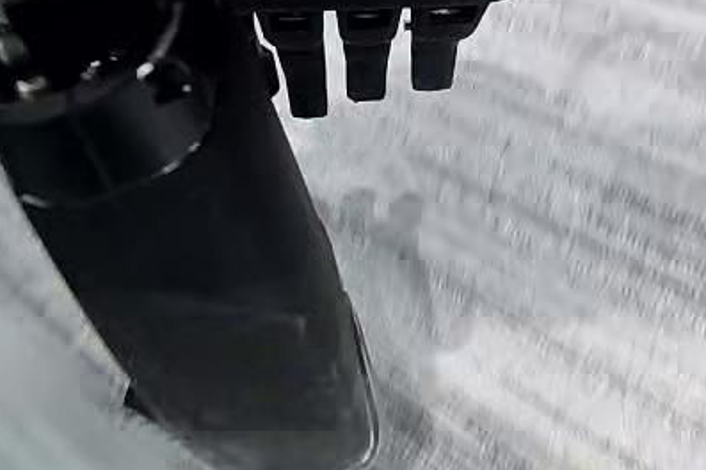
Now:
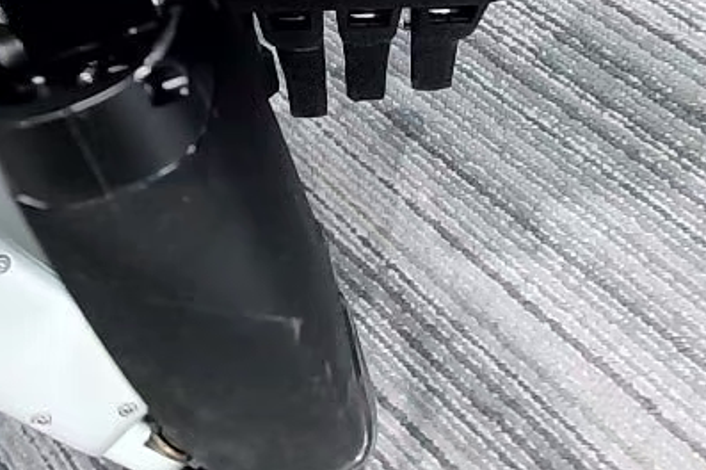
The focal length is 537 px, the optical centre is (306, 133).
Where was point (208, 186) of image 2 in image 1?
on the gripper
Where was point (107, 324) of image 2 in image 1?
on the gripper
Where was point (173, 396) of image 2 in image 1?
on the gripper
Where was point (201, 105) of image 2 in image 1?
on the gripper
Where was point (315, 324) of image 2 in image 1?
on the gripper
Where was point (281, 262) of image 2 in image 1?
on the gripper
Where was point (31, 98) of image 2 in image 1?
on the gripper
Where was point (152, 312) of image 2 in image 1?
on the gripper
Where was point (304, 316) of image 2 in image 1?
on the gripper
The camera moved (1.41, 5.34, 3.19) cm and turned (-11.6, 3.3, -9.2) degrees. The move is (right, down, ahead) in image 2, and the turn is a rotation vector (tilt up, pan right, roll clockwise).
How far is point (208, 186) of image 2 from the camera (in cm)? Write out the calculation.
In image 1: it moves with the camera, so can't triangulate
Depth ≈ 6.8 cm
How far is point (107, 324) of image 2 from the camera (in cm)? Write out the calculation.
In image 1: it moves with the camera, so can't triangulate
Depth ≈ 7.5 cm
